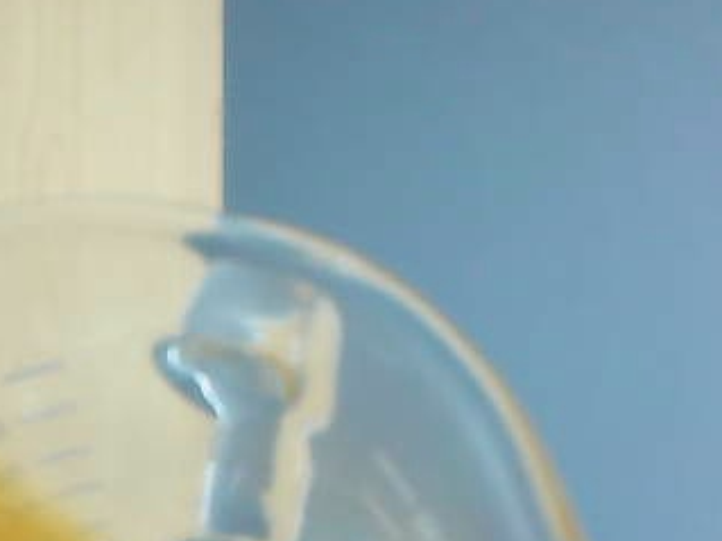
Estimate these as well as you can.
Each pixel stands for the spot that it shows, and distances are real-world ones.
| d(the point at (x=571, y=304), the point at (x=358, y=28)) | 22.0cm |
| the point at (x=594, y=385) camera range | 59.6cm |
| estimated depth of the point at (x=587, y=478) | 59.3cm |
